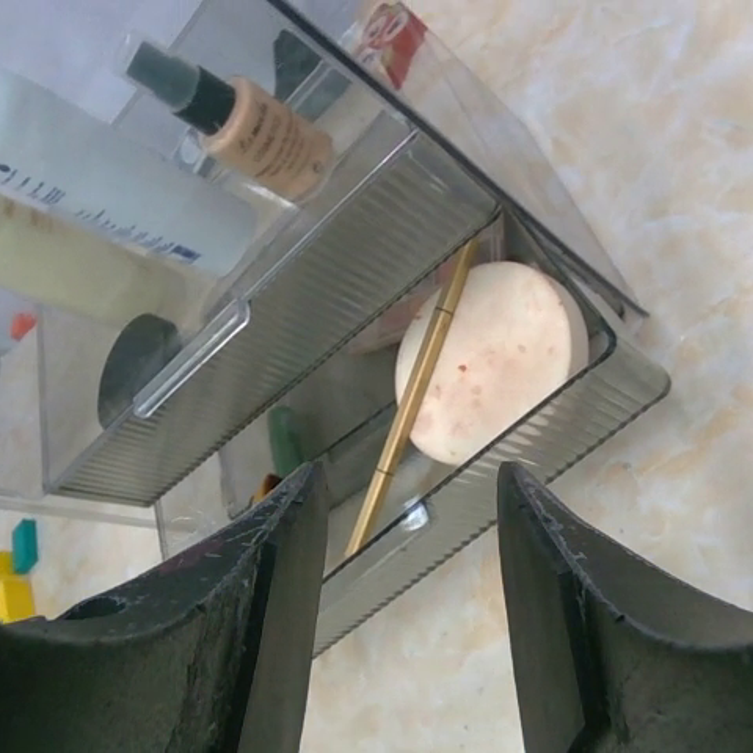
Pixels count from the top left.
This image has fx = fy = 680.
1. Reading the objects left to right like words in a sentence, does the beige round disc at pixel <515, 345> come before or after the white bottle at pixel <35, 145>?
After.
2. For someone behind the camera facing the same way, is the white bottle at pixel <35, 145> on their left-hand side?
Yes.
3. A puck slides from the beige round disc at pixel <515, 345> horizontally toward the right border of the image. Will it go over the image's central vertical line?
No.
